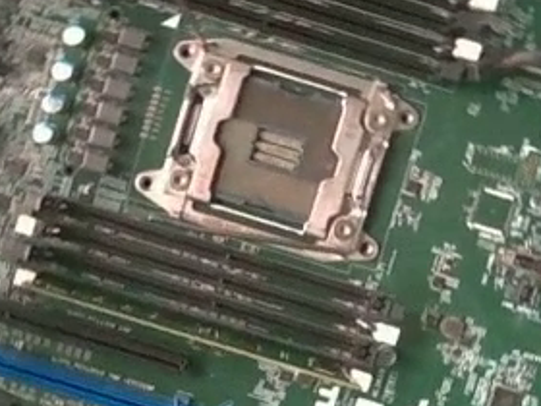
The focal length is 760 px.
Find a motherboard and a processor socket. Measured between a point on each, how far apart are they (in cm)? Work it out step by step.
Motherboard: pixel (217, 188), depth: about 31.5 cm
Processor socket: pixel (281, 138), depth: about 31.4 cm
Offset across the image: about 3.3 cm
Depth offset = 31.5 - 31.4 = 0.1 cm
Straight-line distance = sqrt(offset across the image^2 + depth offset^2) = sqrt(3.3^2 + 0.1^2) = 3.3 cm
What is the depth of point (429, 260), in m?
0.317
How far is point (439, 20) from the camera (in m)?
0.308
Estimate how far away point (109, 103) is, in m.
0.313
